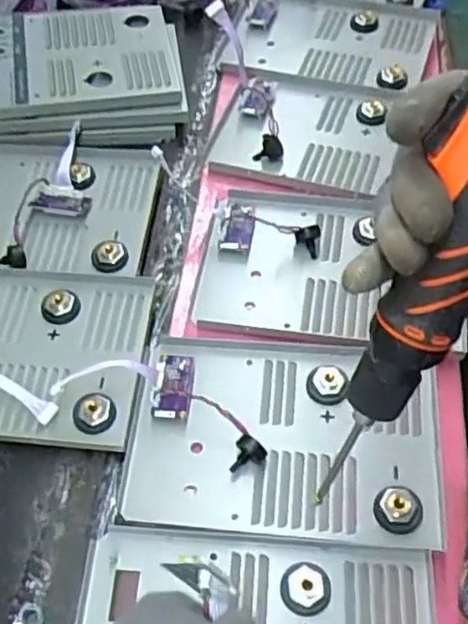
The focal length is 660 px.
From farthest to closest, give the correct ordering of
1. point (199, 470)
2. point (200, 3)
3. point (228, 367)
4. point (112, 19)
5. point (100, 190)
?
point (200, 3)
point (112, 19)
point (100, 190)
point (228, 367)
point (199, 470)

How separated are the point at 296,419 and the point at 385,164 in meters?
0.348

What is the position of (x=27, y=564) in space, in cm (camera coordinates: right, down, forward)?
(-16.8, 20.5, 51.7)

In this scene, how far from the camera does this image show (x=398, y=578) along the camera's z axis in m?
0.503

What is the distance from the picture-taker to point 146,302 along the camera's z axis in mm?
652

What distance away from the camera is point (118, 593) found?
0.501 metres

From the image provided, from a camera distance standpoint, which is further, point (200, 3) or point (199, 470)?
point (200, 3)

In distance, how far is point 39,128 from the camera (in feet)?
2.417

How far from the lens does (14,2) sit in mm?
780

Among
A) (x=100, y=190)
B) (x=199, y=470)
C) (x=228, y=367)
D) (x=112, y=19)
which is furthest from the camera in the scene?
(x=112, y=19)

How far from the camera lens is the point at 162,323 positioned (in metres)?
0.657

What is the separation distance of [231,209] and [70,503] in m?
0.342

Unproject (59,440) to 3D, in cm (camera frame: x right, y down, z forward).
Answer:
(-15.0, 11.0, 55.4)

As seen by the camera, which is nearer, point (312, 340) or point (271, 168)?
point (312, 340)

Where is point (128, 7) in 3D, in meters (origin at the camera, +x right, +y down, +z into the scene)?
(-0.129, -0.371, 0.818)

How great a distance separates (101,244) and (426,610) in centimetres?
44.7

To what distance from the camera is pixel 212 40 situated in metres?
0.872

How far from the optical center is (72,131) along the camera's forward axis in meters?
0.747

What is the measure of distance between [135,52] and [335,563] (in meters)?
0.580

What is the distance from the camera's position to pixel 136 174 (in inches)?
29.12

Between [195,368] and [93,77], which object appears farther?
[93,77]

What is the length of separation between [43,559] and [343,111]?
61.2cm

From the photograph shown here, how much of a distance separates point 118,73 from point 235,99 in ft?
0.463
